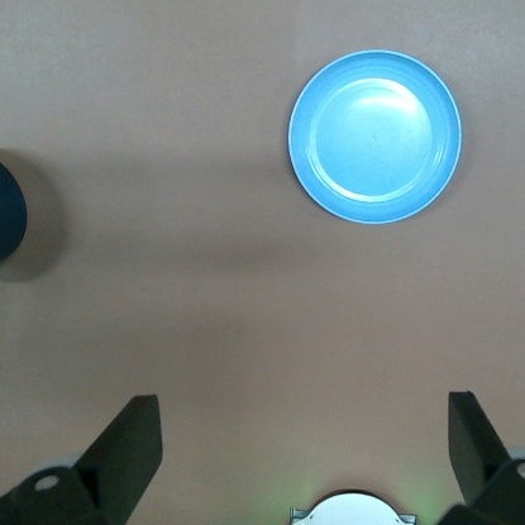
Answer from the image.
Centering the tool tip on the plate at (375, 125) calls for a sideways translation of 6 centimetres right.
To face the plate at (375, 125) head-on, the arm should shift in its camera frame up.
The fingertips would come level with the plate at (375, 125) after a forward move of 42 centimetres.
